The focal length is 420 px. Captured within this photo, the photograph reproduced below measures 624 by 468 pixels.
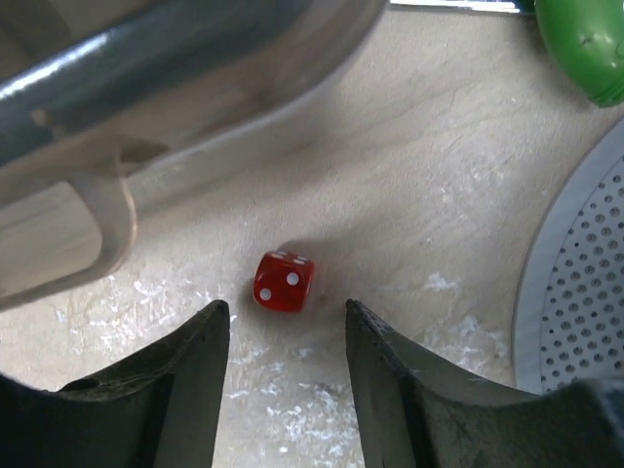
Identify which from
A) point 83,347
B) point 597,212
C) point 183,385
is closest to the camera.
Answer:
point 183,385

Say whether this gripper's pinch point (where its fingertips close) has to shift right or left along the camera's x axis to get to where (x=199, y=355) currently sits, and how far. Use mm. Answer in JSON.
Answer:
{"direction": "left", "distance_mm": 17}

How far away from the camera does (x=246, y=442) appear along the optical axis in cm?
16.4

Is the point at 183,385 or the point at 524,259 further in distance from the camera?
the point at 524,259

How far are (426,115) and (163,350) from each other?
0.109 metres

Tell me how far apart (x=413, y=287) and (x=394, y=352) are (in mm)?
59

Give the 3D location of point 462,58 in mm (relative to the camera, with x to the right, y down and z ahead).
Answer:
(49, -57, 140)

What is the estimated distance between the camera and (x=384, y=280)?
15.1cm

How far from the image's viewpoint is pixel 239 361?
0.530 ft

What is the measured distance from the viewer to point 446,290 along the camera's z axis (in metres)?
0.148

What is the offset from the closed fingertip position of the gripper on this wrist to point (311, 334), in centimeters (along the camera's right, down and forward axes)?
(0.9, 0.9, 0.9)

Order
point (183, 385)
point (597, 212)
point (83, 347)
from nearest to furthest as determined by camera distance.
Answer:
1. point (183, 385)
2. point (597, 212)
3. point (83, 347)

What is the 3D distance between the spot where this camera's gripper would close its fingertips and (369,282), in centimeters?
3.2

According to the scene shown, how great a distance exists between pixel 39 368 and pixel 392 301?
0.152m

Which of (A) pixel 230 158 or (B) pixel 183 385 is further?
(A) pixel 230 158

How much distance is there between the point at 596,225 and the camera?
0.446 feet

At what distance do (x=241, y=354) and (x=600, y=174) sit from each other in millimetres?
136

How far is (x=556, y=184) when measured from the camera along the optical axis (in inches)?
5.51

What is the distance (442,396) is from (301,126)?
109 millimetres

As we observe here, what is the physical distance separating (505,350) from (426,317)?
28 mm

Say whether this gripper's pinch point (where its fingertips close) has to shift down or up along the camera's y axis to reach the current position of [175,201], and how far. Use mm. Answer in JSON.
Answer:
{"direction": "up", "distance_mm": 41}

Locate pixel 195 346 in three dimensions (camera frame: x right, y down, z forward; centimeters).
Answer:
(-2.7, 2.6, 9.6)

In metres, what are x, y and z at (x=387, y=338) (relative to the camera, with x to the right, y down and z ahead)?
(0.018, 0.025, 0.103)

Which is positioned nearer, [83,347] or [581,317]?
[581,317]

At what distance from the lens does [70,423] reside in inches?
1.70

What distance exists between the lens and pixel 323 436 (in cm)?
15.9

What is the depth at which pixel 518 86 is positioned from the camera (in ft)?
0.455
